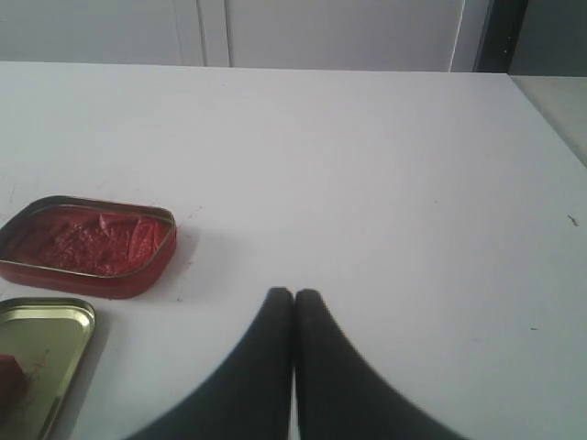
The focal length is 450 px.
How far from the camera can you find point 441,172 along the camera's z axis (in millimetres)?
460

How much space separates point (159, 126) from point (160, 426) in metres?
0.52

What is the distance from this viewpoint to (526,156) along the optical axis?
0.48 metres

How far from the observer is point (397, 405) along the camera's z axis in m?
0.06

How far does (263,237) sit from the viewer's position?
1.256 ft

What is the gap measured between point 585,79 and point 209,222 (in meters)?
0.59

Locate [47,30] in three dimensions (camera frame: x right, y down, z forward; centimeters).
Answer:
(-50.0, -34.9, 93.1)

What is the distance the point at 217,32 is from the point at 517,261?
0.75 meters

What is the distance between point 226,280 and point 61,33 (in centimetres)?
82.7

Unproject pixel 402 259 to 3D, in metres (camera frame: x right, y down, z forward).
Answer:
(0.087, 0.046, 0.360)

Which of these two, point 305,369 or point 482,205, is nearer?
point 305,369

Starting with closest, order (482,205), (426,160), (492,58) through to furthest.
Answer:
(482,205)
(426,160)
(492,58)

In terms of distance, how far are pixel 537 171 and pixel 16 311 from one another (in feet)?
1.55

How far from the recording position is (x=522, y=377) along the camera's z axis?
0.909 ft

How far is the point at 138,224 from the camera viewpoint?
37.7cm

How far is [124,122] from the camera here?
0.56 meters

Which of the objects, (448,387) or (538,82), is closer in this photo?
(448,387)

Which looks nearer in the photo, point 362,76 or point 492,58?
point 362,76

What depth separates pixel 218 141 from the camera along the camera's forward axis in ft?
1.69

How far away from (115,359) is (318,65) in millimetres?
769

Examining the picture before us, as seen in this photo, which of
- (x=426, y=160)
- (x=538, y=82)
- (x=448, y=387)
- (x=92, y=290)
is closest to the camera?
(x=448, y=387)

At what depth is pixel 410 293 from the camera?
1.087 ft

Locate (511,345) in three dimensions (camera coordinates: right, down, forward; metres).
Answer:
(0.142, 0.093, 0.296)
